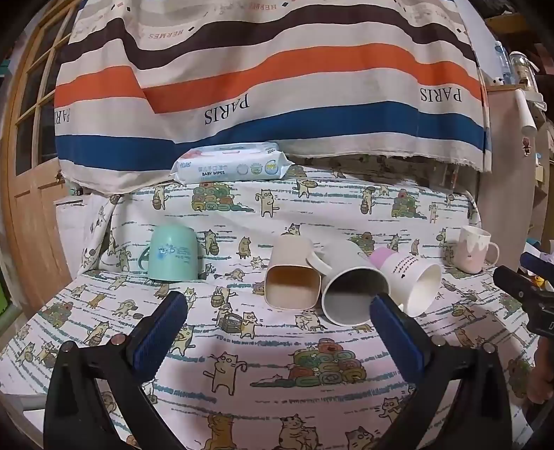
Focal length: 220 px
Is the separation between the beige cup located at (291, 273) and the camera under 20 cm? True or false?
false
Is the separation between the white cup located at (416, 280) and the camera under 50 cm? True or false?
true
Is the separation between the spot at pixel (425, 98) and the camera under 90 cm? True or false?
true
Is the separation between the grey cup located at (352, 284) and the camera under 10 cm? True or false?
false
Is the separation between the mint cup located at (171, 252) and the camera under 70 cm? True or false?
true
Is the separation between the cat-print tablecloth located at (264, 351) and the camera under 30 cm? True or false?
true
